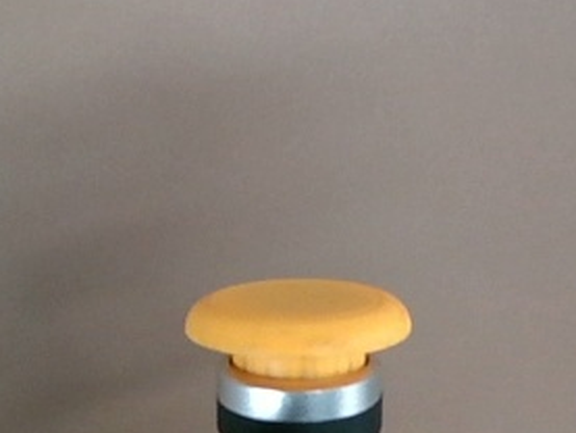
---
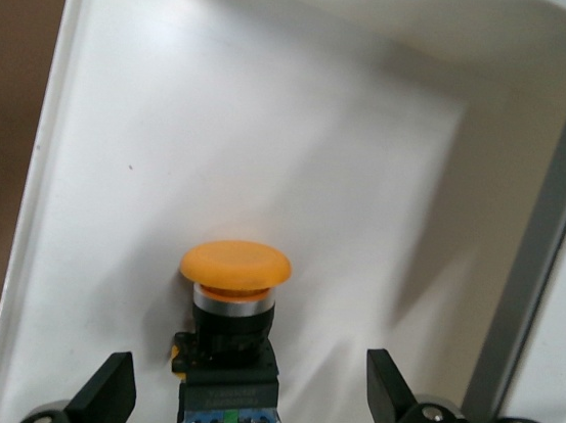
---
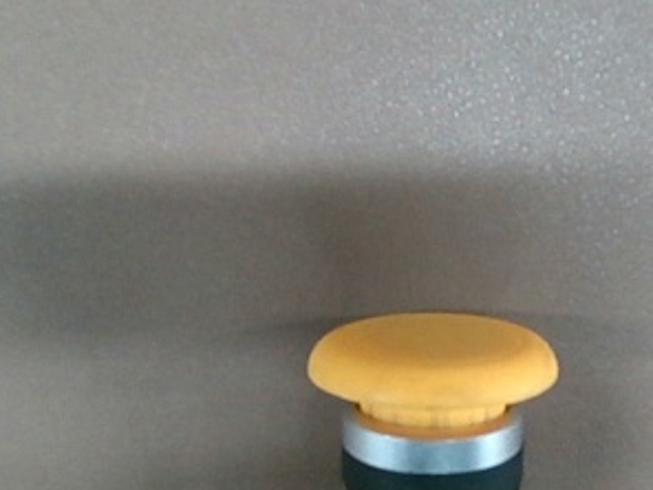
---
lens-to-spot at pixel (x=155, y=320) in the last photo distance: 15.6 centimeters.
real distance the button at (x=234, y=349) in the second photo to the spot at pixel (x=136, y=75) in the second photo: 9.8 centimeters.
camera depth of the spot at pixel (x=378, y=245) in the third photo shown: 15.0 centimeters.
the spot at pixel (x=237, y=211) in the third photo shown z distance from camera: 15.2 centimeters.
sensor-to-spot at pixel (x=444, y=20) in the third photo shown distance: 14.5 centimeters.
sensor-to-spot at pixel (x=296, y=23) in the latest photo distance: 14.8 centimeters.
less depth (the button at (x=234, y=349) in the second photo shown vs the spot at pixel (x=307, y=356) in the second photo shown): The button at (x=234, y=349) in the second photo shown.
